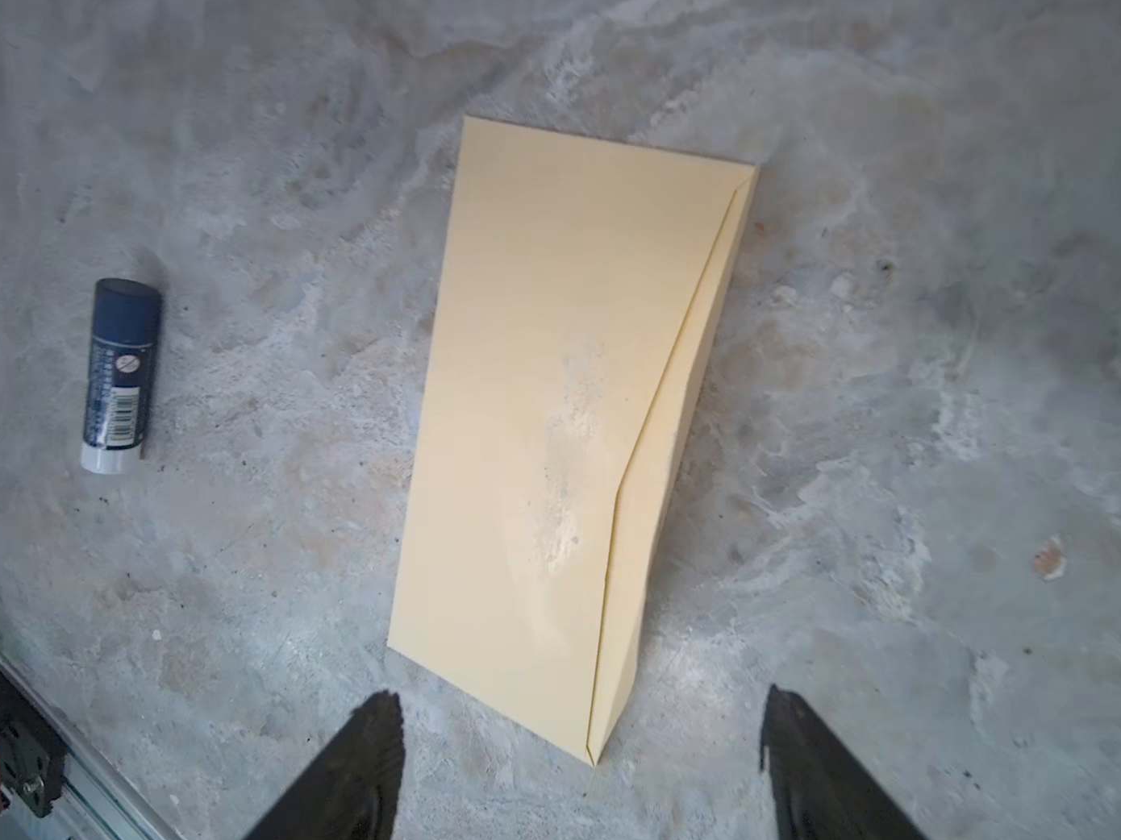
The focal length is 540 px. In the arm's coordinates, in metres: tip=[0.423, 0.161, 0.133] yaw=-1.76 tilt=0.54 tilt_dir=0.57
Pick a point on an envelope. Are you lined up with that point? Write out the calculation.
Envelope: at (595, 231)
Spot straight below the gripper: (690, 538)
Offset right in the picture ≈ -0.033 m
Offset up in the picture ≈ 0.103 m
Picture right, in the arm's axes = (cos(yaw), sin(yaw)) = (cos(-1.76), sin(-1.76)) = (-0.188, -0.982)
Picture up, in the arm's axes = (-sin(yaw), cos(yaw)) = (0.982, -0.188)
Move = offset right × picture right + offset up × picture up = -0.033 × (-0.188, -0.982) + 0.103 × (0.982, -0.188) = (0.107, 0.013) m
Goal = tip + move = (0.423, 0.161) + (0.107, 0.013) = (0.530, 0.174) m
Distance to move = √(0.107² + 0.013²) = 0.108 m
Lined up (within 0.02 m)? 0.108 ≥ 0.02, so no
